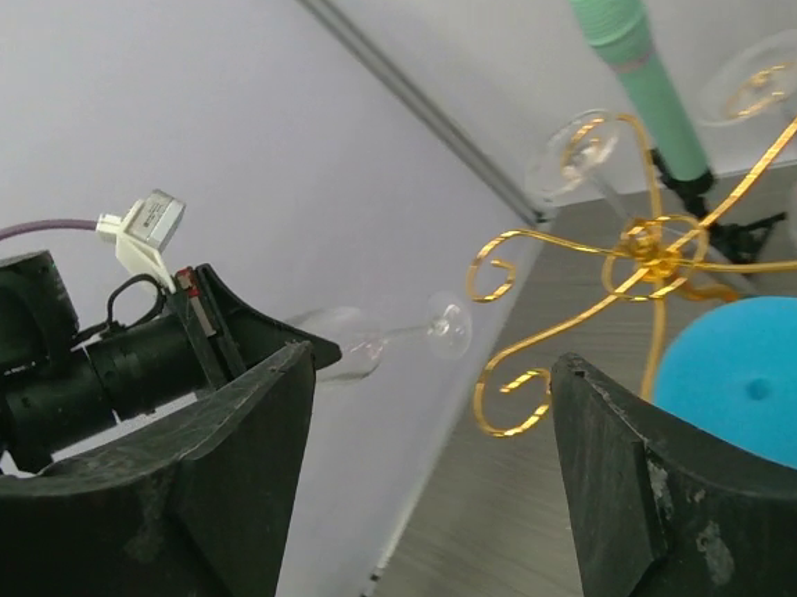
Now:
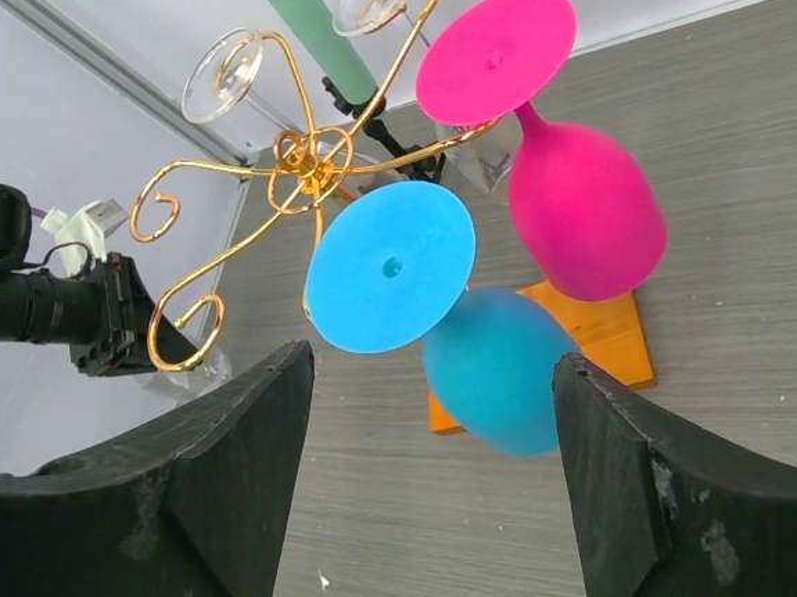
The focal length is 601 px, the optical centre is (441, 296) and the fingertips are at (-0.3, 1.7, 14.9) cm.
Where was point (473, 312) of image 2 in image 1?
out of view
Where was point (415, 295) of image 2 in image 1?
[788, 430]
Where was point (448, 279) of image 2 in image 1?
out of view
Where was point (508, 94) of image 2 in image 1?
out of view
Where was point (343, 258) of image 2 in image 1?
[698, 369]
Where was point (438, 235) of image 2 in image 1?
out of view
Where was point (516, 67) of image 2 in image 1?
out of view
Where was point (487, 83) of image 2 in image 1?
out of view
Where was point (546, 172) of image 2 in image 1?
out of view
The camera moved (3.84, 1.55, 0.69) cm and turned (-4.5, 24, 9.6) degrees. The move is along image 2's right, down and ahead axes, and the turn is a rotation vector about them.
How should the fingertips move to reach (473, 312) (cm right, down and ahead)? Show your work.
Same point in image 1: out of view, so can't triangulate
Depth ≈ 28.9 cm
Right of the camera = (x - centre x) * depth / focal length = (473 - 441) * 28.9 / 601 = 1.5 cm
Down from the camera = (y - centre y) * depth / focal length = (312 - 296) * 28.9 / 601 = 0.8 cm
Offset = (right, down, depth) - fingertips = (1.5, 0.8, 28.9) - (-0.3, 1.7, 14.9) = (1.8, -0.9, 14.0) cm
Would closing now pinch that exact spot? no
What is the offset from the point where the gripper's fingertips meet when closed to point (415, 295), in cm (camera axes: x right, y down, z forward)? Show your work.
Same point in image 1: (788, 430)
Lens distortion: small
With the camera's turn undone = (788, 430) rotated by (4.5, -24, -9.6) degrees = (514, 335)
Disparity in x = 514 - 415 = 99 px
Pixels from centre = 514 - 441 = 73 px
Depth = (focal length * move right - pixels from centre * move ahead) / disparity = (601 * 3.84 - 73 * 0.69) / 99 = (2307.84 - 50.37) / 99 = 2257.47 / 99 = 22.8 cm
Right of the camera = (x - centre x) * depth / focal length = (415 - 441) * 22.8 / 601 = -1.0 cm
Down from the camera = (y - centre y) * depth / focal length = (295 - 296) * 22.8 / 601 = 0.0 cm
Offset = (right, down, depth) - fingertips = (-1.0, 0.0, 22.8) - (-0.3, 1.7, 14.9) = (-0.7, -1.7, 7.9) cm
Would closing now pinch that exact spot? no
